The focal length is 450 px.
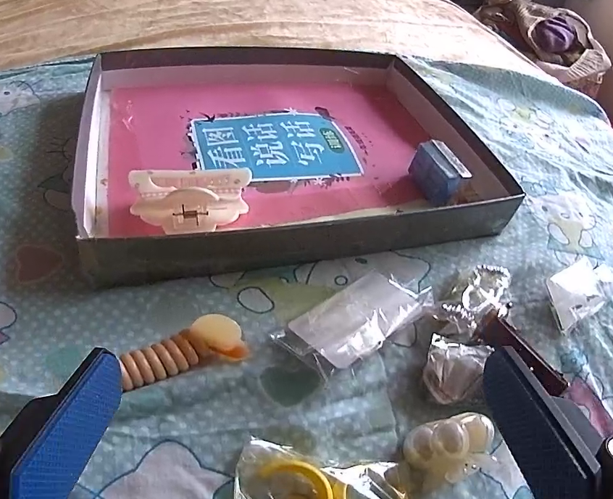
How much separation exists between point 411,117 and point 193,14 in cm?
31.7

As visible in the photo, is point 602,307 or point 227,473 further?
point 602,307

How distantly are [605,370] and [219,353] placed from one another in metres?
0.260

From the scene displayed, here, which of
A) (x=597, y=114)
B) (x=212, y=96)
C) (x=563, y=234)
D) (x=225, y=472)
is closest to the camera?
(x=225, y=472)

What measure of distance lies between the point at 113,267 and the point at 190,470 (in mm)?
110

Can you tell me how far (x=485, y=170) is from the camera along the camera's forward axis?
1.116 ft

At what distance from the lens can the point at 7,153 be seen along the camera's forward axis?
275mm

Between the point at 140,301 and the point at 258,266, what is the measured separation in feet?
0.232

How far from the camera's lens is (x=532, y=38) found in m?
1.308

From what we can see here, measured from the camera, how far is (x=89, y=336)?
0.207 metres

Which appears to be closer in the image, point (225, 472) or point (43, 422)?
point (43, 422)

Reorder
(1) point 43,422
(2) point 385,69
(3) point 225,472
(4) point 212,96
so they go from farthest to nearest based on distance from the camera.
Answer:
(2) point 385,69 > (4) point 212,96 > (3) point 225,472 > (1) point 43,422

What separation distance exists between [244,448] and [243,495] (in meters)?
0.022

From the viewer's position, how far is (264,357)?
0.221 meters

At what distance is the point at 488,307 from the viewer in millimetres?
253

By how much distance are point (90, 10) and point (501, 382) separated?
1.990 ft

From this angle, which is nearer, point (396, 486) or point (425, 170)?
point (396, 486)

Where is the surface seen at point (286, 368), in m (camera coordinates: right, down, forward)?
(-0.010, 0.060, 0.219)

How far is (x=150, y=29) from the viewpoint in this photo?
457 millimetres

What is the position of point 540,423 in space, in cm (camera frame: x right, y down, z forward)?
(4.8, 3.6, 7.8)

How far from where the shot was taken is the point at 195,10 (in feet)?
1.696

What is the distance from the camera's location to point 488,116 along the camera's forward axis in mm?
469

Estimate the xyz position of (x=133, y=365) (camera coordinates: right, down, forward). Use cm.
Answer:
(-7.8, 5.4, 18.8)
